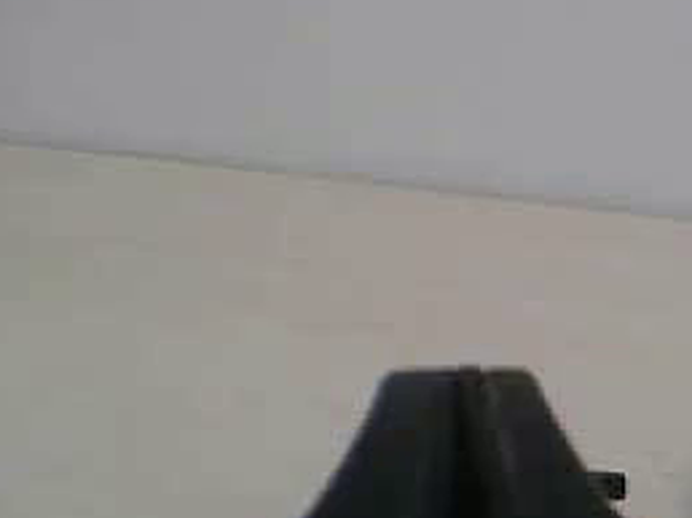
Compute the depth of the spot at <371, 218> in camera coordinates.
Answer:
approximately 67.9 centimetres
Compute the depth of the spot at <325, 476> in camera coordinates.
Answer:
approximately 49.2 centimetres
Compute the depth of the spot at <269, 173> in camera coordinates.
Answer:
approximately 71.9 centimetres
